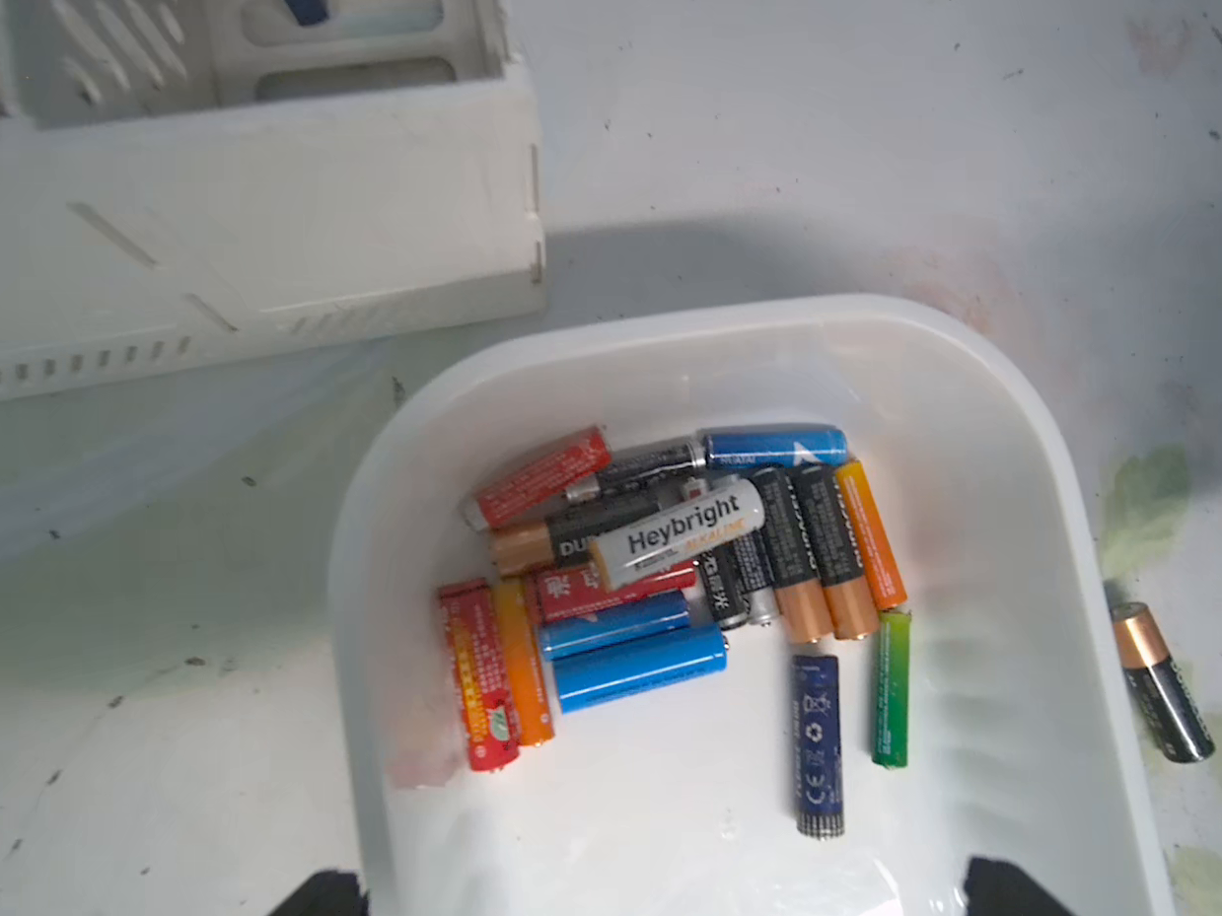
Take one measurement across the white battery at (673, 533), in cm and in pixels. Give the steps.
Real span ≈ 4.9 cm
Edges: (593, 569), (759, 495)
Apparent span = √((759 − 593)² + (569 − 495)²) = 182 px
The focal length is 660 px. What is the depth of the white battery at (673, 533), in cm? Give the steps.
Distance = focal length × real span ÷ apparent span = 660 × 4.9 ÷ 182 = 17.8 cm
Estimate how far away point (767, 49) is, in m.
0.222
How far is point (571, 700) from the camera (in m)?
0.180
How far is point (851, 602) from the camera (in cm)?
19.5
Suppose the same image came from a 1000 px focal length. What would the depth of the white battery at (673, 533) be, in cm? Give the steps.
Distance = focal length × real span ÷ apparent span = 1000 × 4.9 ÷ 182 = 26.9 cm
